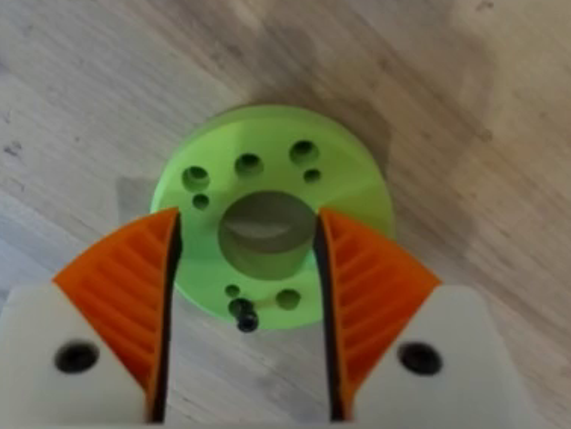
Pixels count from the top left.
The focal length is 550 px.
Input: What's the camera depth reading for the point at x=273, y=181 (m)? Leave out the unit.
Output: 0.204
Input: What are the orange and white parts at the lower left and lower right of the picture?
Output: They are the two fingers of the gripper, with ribbed orange tips on white bases.
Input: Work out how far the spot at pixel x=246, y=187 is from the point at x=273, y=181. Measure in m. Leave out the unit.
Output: 0.010
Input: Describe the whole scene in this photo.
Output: A bright green ring-shaped part with a large central opening and several smaller holes rests on a wooden surface. A small dark screw or peg stands out from one of its lower holes. Two orange and white gripper fingers reach in from the bottom, one on each side of the ring's central opening.
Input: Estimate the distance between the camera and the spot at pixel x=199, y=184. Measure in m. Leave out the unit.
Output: 0.205
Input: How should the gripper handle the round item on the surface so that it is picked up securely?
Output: Open the fingers wide enough to close on opposite sides of its outer rim, or grip one section of the ring through the central hole, while avoiding the protruding dark piece.
